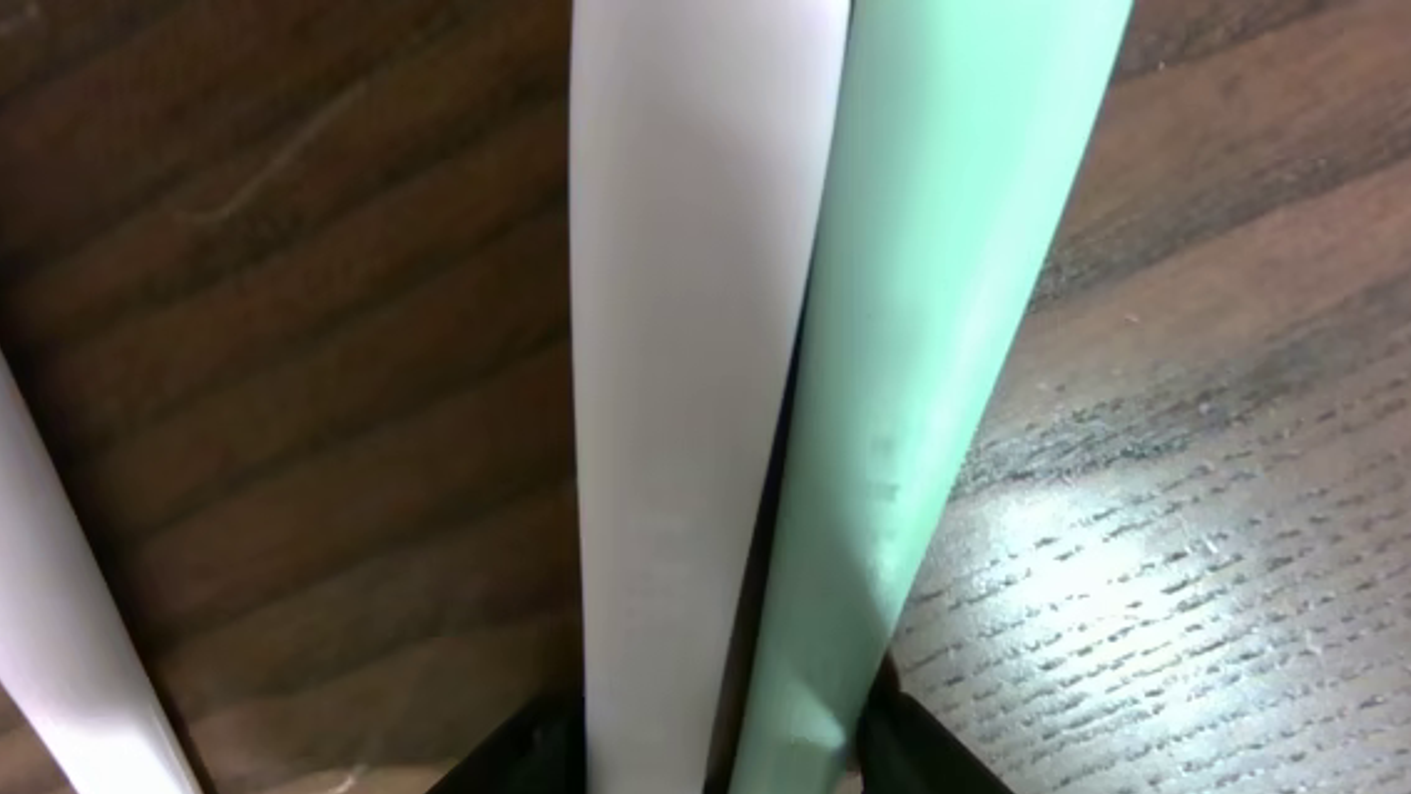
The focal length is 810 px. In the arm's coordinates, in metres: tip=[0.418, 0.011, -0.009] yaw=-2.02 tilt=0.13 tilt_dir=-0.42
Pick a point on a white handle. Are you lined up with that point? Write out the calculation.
White handle: pixel (1, 558)
Where the gripper would land: (703, 735)
Offset right in the picture ~ -0.070 m
Offset up in the picture ~ 0.026 m
Picture right, in the arm's axes = (cos(yaw), sin(yaw)) = (cos(-2.02), sin(-2.02)) = (-0.434, -0.901)
Picture up, in the arm's axes = (-sin(yaw), cos(yaw)) = (0.901, -0.434)
Move = offset right * picture right + offset up * picture up = -0.070 * (-0.434, -0.901) + 0.026 * (0.901, -0.434) = (0.054, 0.052) m
Goal = tip + move = (0.418, 0.011) + (0.054, 0.052) = (0.472, 0.063) m
Distance to move = sqrt(0.054**2 + 0.052**2) = 0.075 m
Lined up (within 0.02 m)? 0.075 >= 0.02, so no
